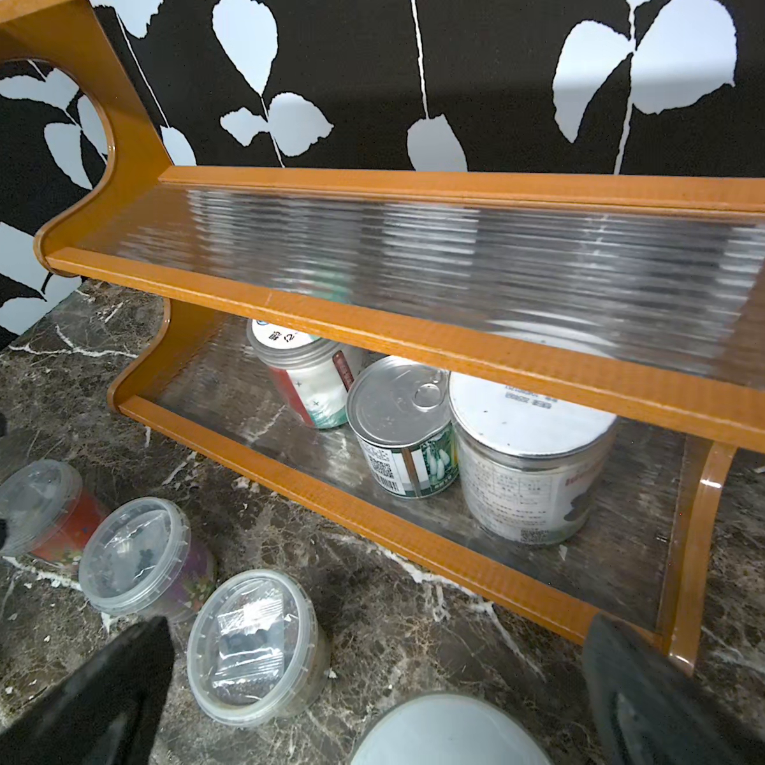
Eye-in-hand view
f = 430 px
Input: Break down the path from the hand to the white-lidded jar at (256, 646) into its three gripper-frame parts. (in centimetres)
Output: 6.3 centimeters left, then 12.7 centimeters down, then 8.5 centimeters forward.
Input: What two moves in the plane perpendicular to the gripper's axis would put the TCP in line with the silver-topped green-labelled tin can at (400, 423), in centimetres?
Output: 1.6 centimeters right, then 5.0 centimeters down.
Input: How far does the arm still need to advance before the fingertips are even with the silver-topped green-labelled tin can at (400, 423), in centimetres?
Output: 17.4 centimeters.
